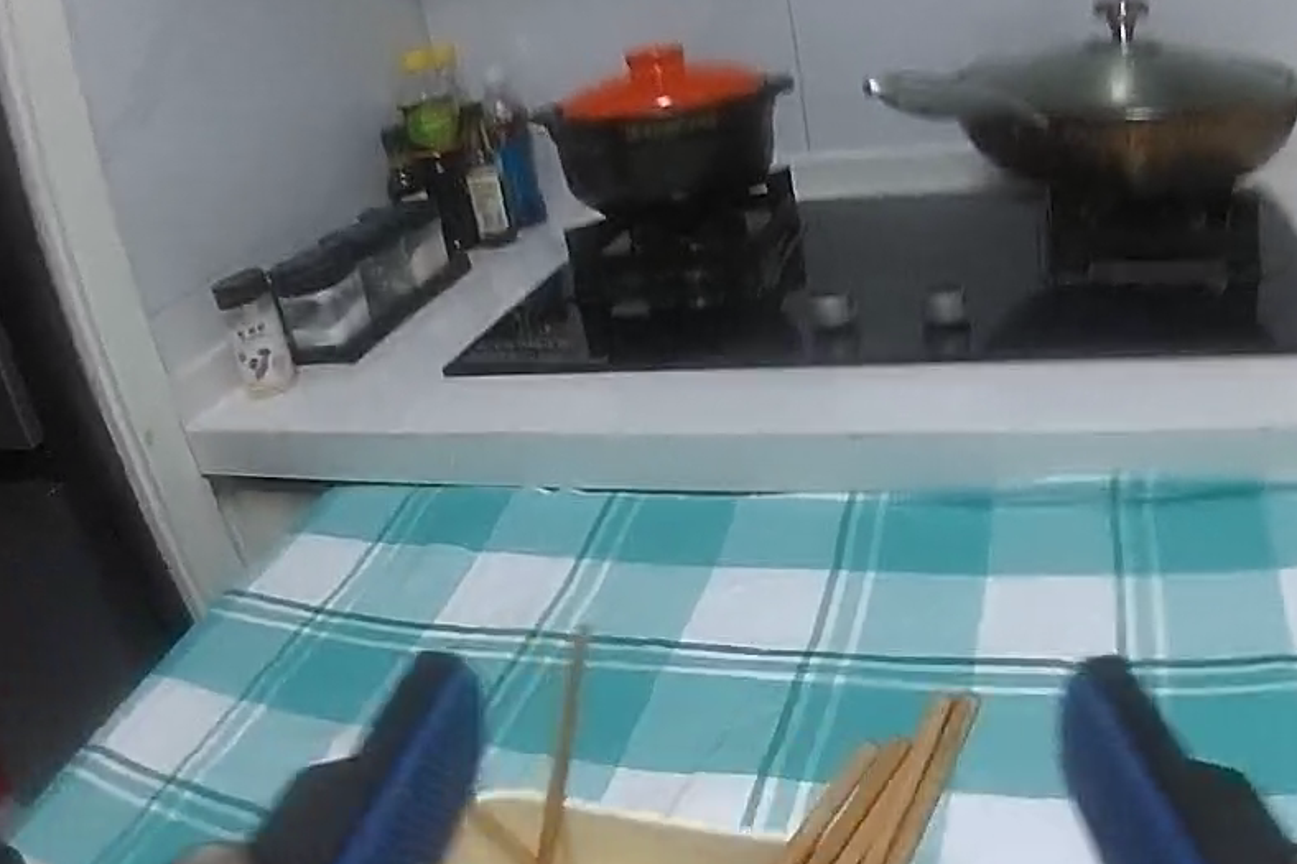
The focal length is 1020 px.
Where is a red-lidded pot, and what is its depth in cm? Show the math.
Position in the image: (660, 132)
Edge pixels: (555, 144), (772, 106)
Size in the image = √((772 - 555)² + (144 - 106)²) = 220 px
Physical size ≈ 20.0 cm
Distance from the camera = focal length · physical size / size in the image = 1020 · 20.0 / 220 = 92.7 cm
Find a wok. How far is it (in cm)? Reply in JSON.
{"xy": [1134, 117], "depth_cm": 68.8}
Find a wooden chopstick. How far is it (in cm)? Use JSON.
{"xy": [550, 831], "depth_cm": 31.1}
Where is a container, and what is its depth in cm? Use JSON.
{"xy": [249, 303], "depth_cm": 82.4}
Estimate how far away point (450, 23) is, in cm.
119.7
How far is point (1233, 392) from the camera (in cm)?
62.4
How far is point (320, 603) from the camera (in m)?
0.648
